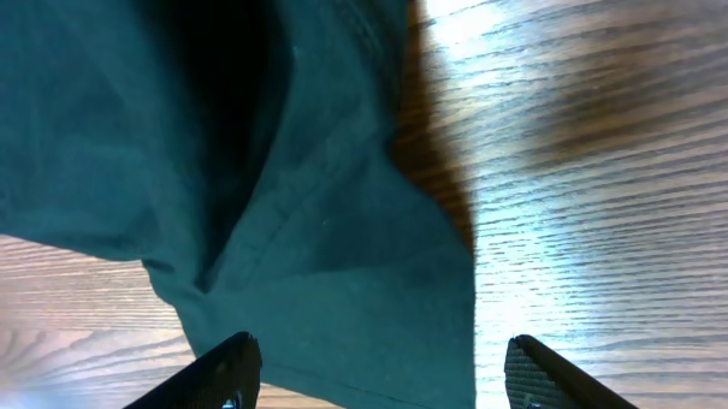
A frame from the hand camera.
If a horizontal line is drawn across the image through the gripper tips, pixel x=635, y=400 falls below it.
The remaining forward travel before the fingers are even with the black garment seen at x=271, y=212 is 7.4cm.
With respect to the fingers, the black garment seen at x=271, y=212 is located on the left.
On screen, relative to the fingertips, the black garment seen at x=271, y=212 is higher.
